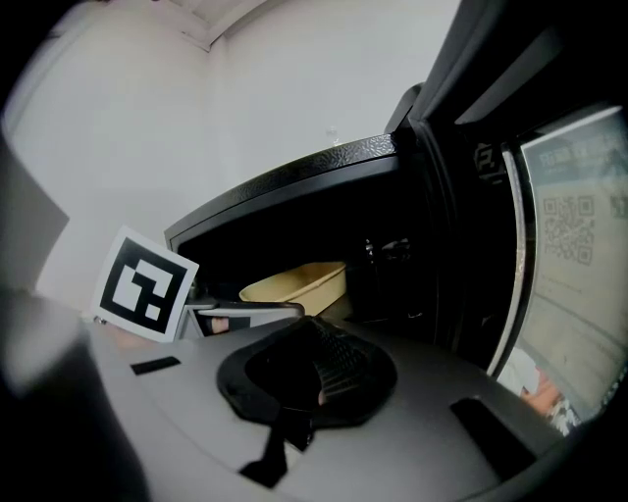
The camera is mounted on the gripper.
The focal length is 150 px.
deeper of the point at (201, 175) and the point at (355, 163): point at (201, 175)
the point at (272, 128) depth estimate (cm): 46
nearest pick (the point at (218, 320), the point at (243, 192)): point at (218, 320)
the point at (370, 133) depth estimate (cm): 37
the point at (278, 137) distance to camera (cm): 47
the point at (355, 163) ↔ the point at (201, 175) distance (cm): 77
